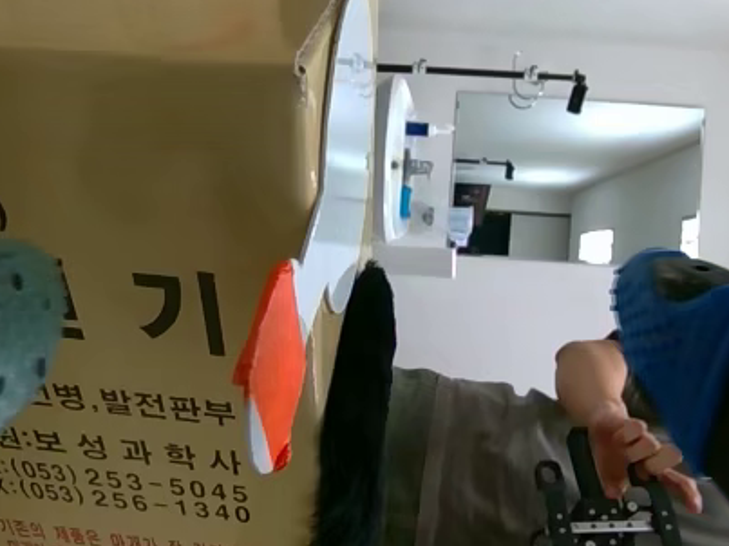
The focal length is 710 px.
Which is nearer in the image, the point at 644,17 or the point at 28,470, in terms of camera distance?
the point at 28,470

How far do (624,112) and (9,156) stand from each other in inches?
100.46

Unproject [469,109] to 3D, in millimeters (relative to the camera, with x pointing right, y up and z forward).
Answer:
(384, 597, 2549)

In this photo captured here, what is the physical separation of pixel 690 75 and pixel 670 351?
2.57 m

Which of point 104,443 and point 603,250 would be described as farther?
point 603,250

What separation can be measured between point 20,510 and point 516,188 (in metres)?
2.79

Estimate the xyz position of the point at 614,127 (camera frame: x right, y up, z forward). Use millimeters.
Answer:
(914, 533, 2524)

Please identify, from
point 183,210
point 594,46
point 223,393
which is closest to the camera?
point 183,210

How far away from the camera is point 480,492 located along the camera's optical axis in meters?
0.97

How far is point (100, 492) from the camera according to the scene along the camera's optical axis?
0.17 metres

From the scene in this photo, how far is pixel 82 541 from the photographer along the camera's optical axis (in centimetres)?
18.3

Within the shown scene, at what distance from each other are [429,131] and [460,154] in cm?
58.3

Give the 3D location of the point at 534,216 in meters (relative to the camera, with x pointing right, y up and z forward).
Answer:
(0.679, 0.228, 2.789)

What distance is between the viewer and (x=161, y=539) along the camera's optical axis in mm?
177

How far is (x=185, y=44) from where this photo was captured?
107 mm

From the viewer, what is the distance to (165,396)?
0.480ft

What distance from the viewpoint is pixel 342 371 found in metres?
0.17

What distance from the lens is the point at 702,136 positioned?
7.661 feet

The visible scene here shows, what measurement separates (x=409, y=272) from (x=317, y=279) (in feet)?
7.16

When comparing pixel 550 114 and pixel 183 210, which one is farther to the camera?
pixel 550 114

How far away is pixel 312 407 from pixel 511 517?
88.1 cm

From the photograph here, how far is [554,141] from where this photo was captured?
2718mm

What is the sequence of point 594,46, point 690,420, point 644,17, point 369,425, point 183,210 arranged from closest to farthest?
point 690,420
point 183,210
point 369,425
point 644,17
point 594,46
